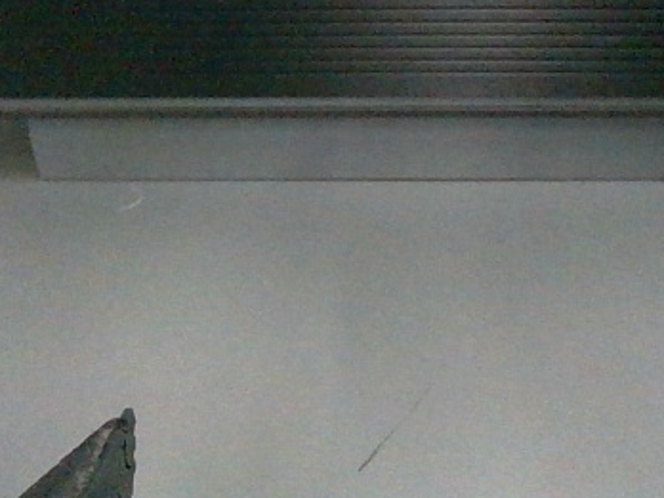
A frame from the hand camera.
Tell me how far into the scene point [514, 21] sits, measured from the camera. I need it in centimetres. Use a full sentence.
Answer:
From the lens, point [514, 21] is about 126.4 centimetres away.
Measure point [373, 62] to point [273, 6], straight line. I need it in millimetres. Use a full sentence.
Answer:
Point [373, 62] and point [273, 6] sit about 190 millimetres from each other.
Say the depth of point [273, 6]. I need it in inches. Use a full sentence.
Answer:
The camera is separated from point [273, 6] by 50.7 inches.
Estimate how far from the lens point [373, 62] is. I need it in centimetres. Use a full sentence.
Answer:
In camera coordinates, point [373, 62] has a depth of 132.5 centimetres.
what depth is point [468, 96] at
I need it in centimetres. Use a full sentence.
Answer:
Measured from the camera, point [468, 96] is 133.5 centimetres away.
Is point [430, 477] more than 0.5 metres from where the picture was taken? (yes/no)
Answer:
Yes
